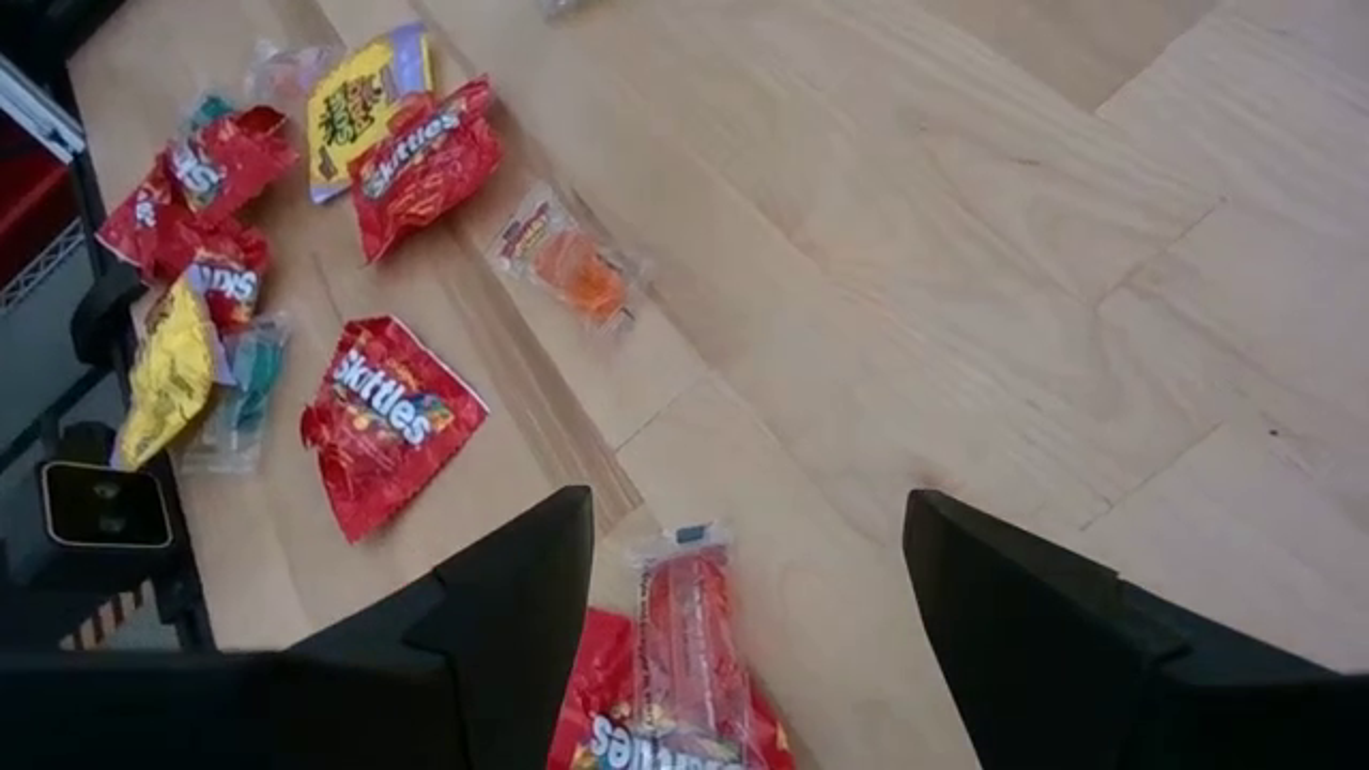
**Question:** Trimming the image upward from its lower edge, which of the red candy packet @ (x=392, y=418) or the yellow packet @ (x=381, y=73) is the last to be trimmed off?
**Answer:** the yellow packet

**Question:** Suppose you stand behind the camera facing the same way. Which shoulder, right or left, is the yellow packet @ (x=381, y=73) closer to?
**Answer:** left

